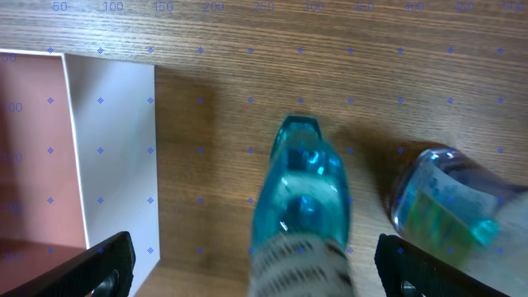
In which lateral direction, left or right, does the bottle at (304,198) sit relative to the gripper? Right, no doubt.
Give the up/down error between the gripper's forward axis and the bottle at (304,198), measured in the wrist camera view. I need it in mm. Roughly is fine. Around 18 millimeters up, I think.
